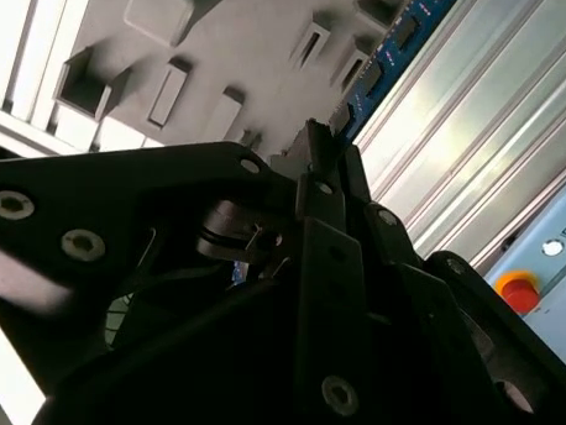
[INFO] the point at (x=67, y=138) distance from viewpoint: 17.0 in
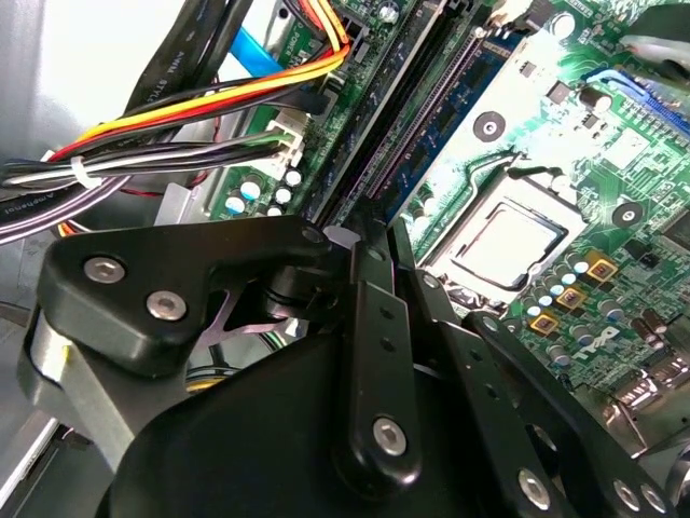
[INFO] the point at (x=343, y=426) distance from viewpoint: 2.6 in
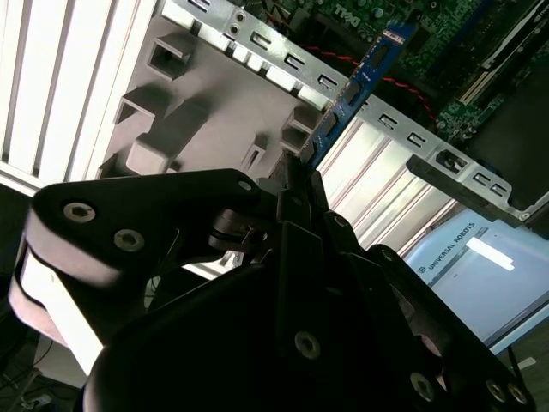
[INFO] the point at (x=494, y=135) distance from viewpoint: 13.0 in
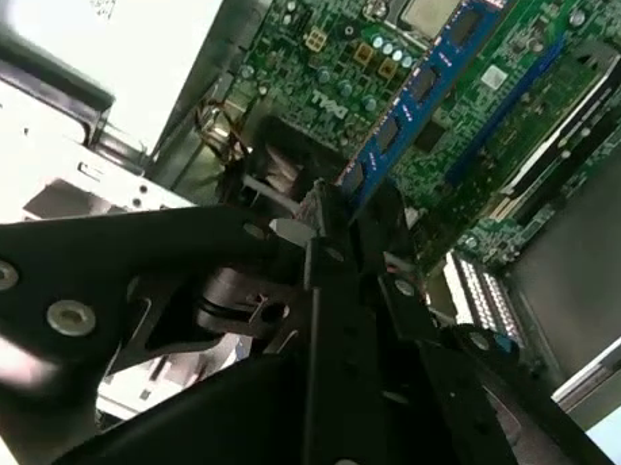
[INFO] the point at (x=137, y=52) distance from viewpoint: 8.4 in
